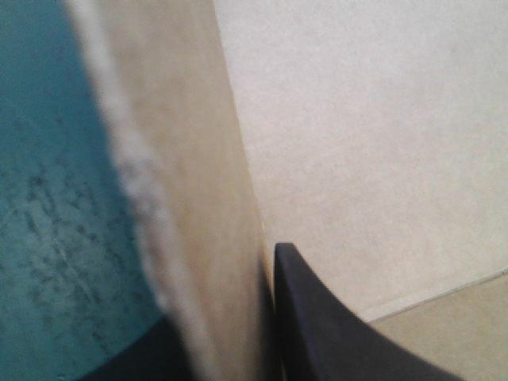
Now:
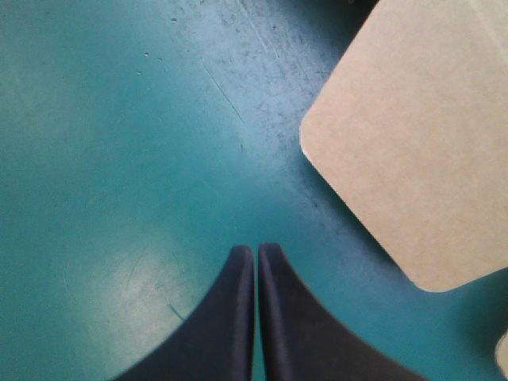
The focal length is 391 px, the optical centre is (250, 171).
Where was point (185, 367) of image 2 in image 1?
on the gripper
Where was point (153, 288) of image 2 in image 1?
out of view
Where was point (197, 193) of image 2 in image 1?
out of view
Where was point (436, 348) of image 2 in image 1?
out of view
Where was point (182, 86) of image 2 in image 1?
out of view
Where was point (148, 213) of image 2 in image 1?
out of view
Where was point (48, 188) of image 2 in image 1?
out of view
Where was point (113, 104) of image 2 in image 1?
out of view
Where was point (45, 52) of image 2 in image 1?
out of view
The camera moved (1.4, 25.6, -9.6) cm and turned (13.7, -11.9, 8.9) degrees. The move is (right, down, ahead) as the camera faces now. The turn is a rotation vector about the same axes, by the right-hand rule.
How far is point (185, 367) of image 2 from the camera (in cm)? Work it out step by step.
Same point in image 1: it moves with the camera, so can't triangulate
Depth by eye ≈ 6.1 cm
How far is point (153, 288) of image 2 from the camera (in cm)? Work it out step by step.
Same point in image 1: out of view, so can't triangulate
Depth by eye ≈ 26.4 cm
